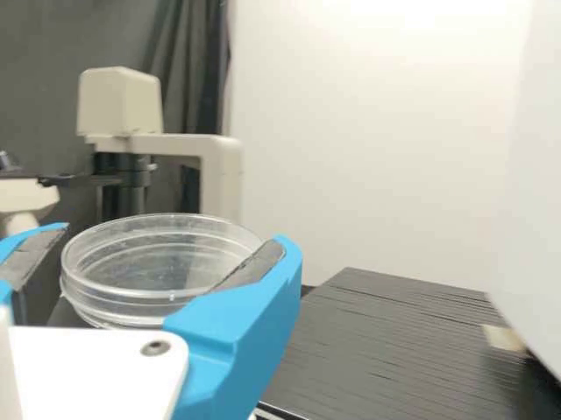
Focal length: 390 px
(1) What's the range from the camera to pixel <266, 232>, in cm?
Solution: 131.7
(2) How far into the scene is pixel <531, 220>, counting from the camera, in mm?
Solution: 424
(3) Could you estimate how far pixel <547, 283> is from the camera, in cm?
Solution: 37.2
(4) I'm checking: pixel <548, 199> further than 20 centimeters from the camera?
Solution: Yes.
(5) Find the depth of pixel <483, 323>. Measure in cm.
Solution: 57.1
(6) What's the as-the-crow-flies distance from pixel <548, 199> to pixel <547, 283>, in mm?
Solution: 81
